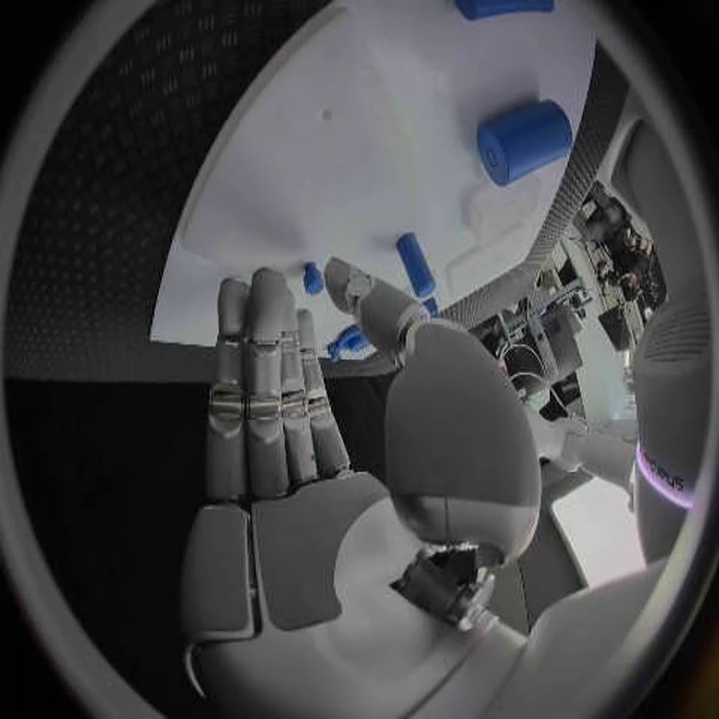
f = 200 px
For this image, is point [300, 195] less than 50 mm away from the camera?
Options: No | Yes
No
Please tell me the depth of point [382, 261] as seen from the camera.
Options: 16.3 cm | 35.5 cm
16.3 cm
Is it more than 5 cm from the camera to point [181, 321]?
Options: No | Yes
Yes
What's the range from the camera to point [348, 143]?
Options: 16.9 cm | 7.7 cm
7.7 cm
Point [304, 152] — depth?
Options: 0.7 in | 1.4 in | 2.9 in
2.9 in
